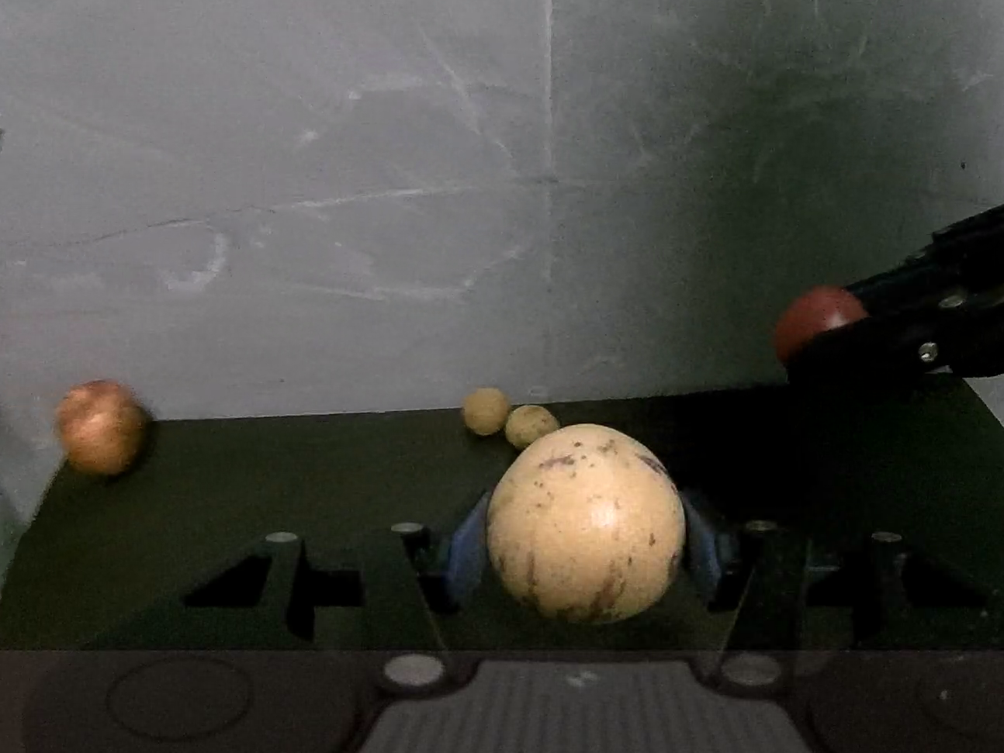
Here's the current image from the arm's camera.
Operator: Can you estimate how far the round smooth fruit at (586, 524) is from the dark tabletop at (268, 485), in inches? No need to be exact. Digits only.
Robot: 10
Operator: So which is further, the dark tabletop at (268, 485) or the round smooth fruit at (586, 524)?
Robot: dark tabletop
Operator: open gripper how much for the round smooth fruit at (586, 524), in inches? No need to be exact. Digits only.
Robot: 2
